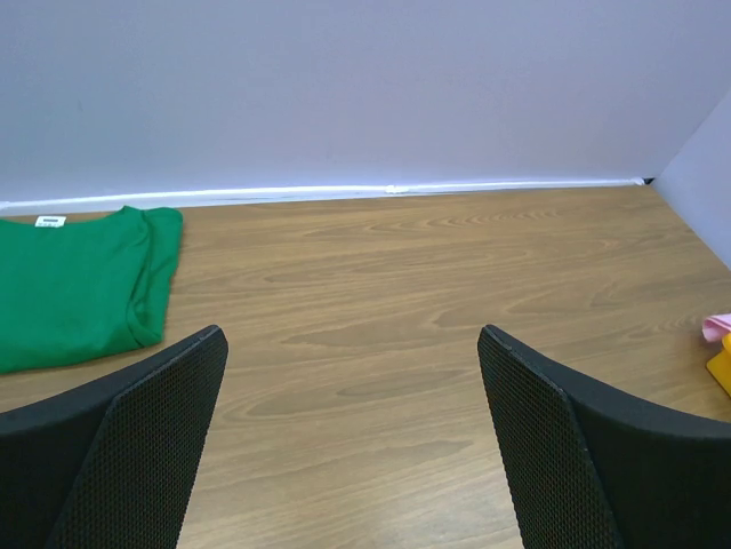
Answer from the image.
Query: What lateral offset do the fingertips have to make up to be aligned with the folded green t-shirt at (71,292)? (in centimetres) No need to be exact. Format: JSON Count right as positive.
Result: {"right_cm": -31}
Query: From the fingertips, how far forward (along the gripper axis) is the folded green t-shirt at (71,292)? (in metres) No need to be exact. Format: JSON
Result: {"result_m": 0.21}
